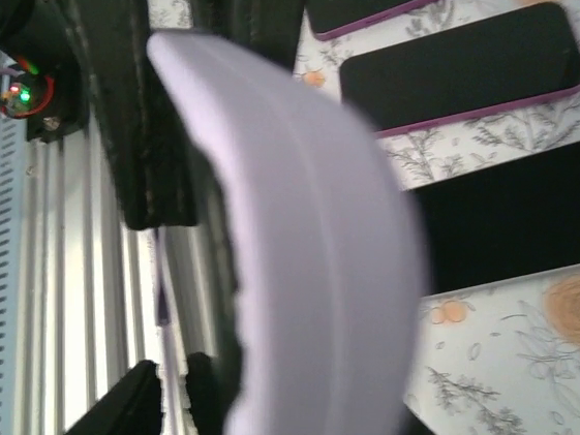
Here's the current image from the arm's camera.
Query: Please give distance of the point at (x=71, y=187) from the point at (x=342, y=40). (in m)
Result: 0.266m.
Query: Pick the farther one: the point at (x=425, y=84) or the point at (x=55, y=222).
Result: The point at (x=55, y=222).
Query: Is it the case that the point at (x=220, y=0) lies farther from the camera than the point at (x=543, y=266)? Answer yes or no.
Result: No.
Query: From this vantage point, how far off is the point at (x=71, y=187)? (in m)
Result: 0.387m.
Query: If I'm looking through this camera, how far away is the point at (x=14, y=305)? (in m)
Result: 0.357m.
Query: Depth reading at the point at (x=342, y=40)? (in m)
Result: 0.361m.
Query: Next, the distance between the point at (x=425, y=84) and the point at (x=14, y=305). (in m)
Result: 0.371m.
